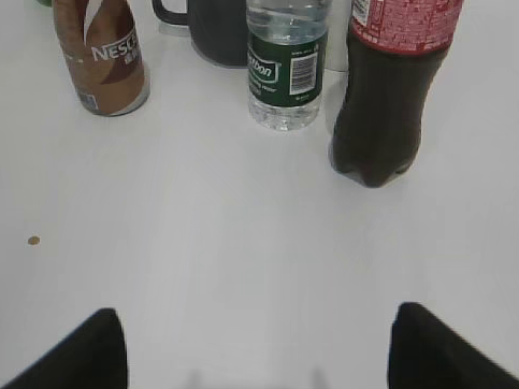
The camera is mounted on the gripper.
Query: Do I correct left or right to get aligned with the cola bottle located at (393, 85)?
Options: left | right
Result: right
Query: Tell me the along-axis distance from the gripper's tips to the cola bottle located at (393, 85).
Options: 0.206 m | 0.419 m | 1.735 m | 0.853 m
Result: 0.206 m
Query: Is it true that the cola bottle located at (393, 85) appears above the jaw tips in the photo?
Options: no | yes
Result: yes
